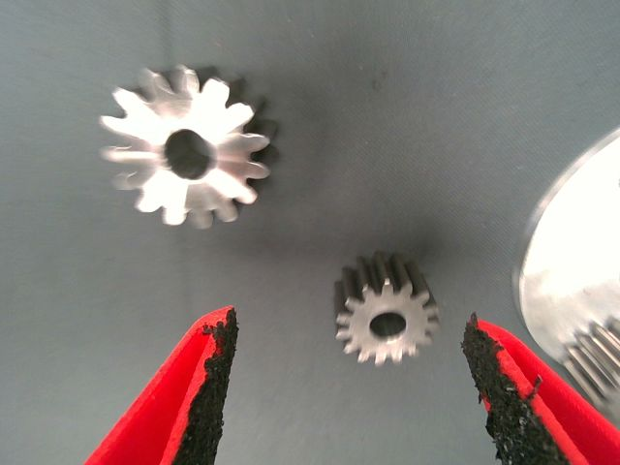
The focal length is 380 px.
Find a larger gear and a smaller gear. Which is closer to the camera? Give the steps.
Larger gear: at (189, 145), depth: about 12.0 cm
Smaller gear: at (387, 310), depth: about 15.5 cm
Compare the depths: 12.0 < 15.5
Answer: larger gear
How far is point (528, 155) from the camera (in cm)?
15.0
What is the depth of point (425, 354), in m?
0.197
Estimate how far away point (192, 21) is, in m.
0.126
